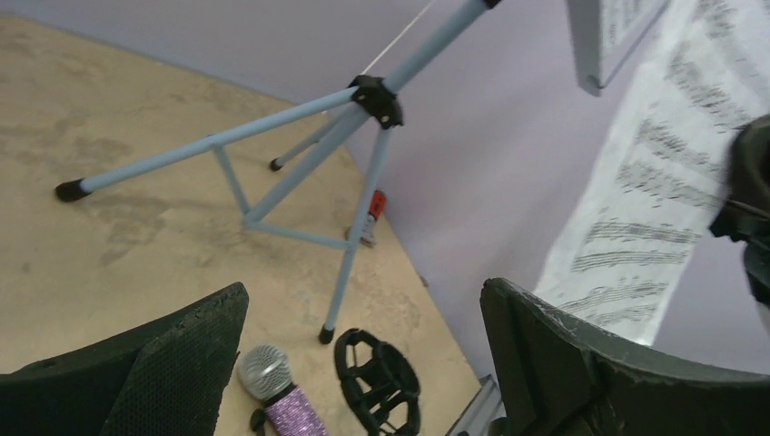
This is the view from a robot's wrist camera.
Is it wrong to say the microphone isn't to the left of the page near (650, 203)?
yes
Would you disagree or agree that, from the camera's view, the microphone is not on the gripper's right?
agree
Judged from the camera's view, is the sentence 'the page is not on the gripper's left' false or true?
true
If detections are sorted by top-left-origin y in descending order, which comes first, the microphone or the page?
the microphone
